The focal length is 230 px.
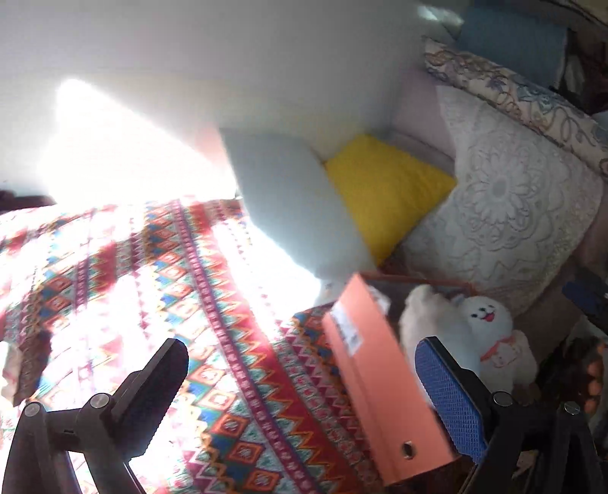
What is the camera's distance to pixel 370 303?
0.928 feet

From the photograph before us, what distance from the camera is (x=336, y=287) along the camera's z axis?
1.346 ft

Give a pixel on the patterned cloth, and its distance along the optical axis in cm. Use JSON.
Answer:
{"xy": [159, 304], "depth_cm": 29.0}

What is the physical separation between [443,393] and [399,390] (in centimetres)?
18.9

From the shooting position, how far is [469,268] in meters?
0.472

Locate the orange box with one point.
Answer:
(380, 395)

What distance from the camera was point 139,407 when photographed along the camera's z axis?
0.191 ft

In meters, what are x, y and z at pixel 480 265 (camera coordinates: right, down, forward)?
(0.407, 0.035, 0.449)

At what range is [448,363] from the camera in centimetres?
7.4

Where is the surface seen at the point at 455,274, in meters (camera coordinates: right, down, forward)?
(0.369, 0.058, 0.501)

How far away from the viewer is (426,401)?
0.186m

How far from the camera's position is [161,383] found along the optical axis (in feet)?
0.242

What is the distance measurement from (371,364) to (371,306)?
0.243 feet

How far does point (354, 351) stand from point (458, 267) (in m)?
0.375

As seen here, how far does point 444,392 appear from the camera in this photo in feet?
0.227

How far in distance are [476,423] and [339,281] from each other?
0.371 m
